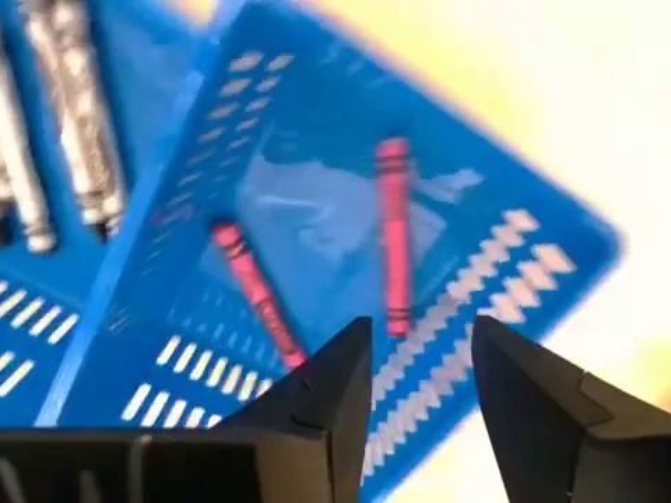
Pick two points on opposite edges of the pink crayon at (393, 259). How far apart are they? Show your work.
True span ≈ 7.7 cm
Edges: (392, 139), (395, 336)
Apparent span = √((395 − 392)² + (336 − 139)²) = 197 px
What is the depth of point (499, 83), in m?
0.147
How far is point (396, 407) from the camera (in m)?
0.172
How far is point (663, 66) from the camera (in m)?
0.143
